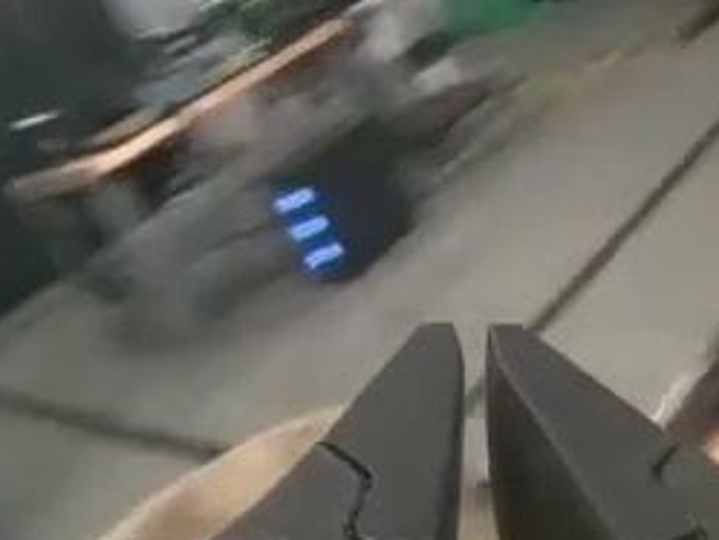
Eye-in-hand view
| depth at the spot at pixel <223, 261> (m) | 3.8 |
| nearer item, the spot at pixel <70, 67> vs the spot at pixel <604, 515> | spot at pixel <604, 515> |
| the spot at pixel <342, 218> / the spot at pixel <356, 373> distance (m) | 0.8 |
| Euclidean the spot at pixel <604, 515>–the spot at pixel <223, 261> (m) | 3.8 |
